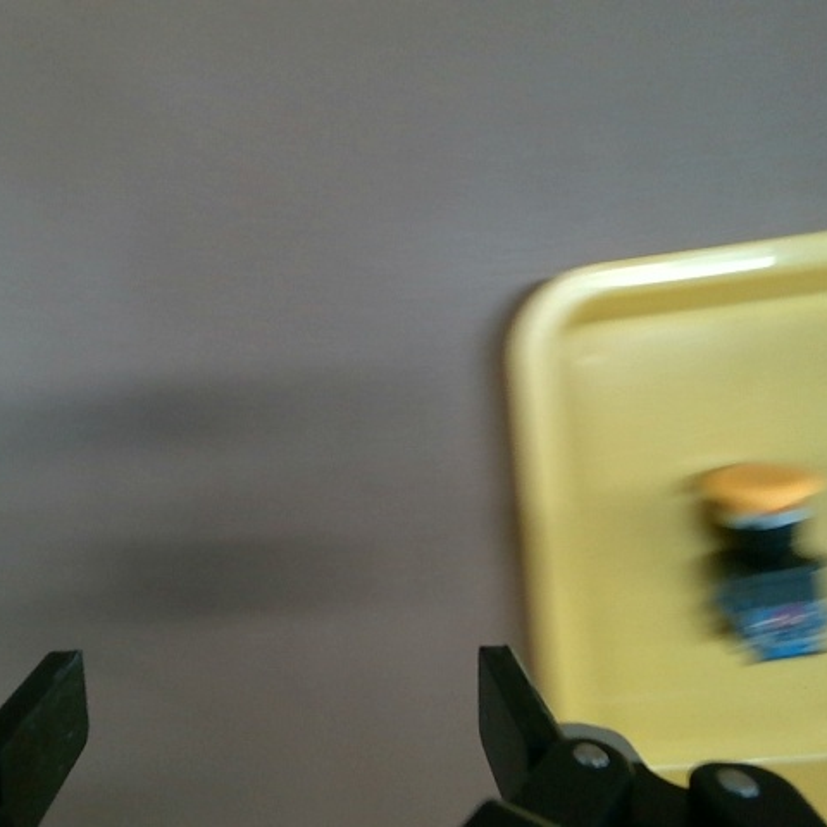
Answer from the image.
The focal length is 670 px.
If the robot grabbed at the view's centre and missed the yellow-capped button at pixel (748, 486), which way should the next attempt move, right or left?
Answer: right
If this photo were rotated a quarter turn anticlockwise, which part would the yellow-capped button at pixel (748, 486) end up in, bottom or top?
Answer: top
